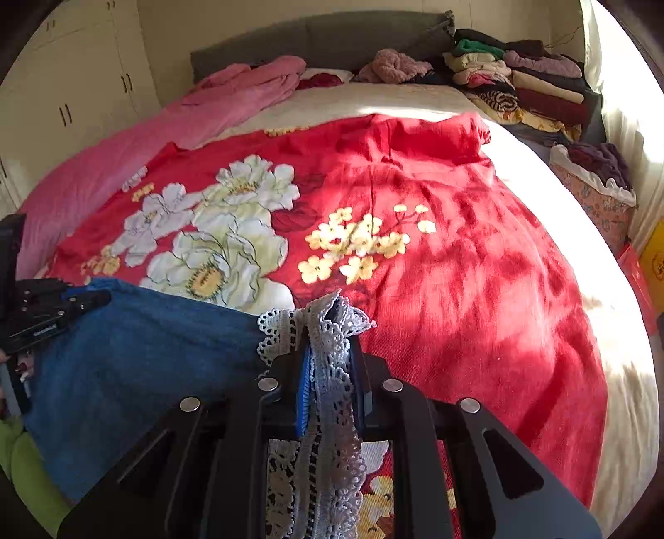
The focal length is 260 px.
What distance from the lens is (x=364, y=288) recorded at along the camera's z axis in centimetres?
17.8

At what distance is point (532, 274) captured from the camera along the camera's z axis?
0.487 feet

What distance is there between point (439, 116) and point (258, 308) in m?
0.706

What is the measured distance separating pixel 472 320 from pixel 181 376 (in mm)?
188

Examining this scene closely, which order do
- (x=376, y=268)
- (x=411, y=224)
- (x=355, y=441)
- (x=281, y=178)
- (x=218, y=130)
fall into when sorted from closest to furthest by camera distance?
1. (x=355, y=441)
2. (x=376, y=268)
3. (x=411, y=224)
4. (x=281, y=178)
5. (x=218, y=130)

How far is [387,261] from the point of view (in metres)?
0.192

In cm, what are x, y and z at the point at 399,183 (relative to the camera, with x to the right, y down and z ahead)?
(7.7, -9.9, 26.4)

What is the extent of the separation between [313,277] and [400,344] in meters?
0.089

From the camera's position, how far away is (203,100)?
887 millimetres

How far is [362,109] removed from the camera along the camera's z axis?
0.651 metres

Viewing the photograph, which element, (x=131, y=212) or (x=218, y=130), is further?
(x=218, y=130)

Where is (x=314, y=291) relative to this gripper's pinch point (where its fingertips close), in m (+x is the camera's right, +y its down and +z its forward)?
(-0.012, -0.023, 0.060)

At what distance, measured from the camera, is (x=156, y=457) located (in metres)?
0.040

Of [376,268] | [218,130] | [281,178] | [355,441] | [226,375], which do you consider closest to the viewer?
[355,441]

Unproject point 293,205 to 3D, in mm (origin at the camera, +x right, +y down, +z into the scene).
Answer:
(-41, -76, 278)

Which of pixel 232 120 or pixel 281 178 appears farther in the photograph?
pixel 232 120

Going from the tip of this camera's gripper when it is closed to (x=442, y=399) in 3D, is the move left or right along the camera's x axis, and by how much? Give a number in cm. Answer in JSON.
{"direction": "right", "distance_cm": 5.9}

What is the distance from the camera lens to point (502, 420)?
9.8 centimetres

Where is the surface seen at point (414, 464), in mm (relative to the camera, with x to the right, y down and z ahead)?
(19, 43, 43)

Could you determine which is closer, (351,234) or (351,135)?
(351,234)

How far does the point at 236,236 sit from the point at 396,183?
0.182m

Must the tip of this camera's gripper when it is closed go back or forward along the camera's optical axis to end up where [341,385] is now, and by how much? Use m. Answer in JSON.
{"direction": "back", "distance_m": 0.045}

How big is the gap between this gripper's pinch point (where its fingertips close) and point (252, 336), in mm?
59

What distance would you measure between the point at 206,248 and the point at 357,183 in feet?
0.609

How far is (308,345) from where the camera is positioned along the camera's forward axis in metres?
0.097

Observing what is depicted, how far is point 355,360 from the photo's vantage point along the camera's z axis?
3.41 inches

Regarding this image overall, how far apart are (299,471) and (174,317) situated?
151 millimetres
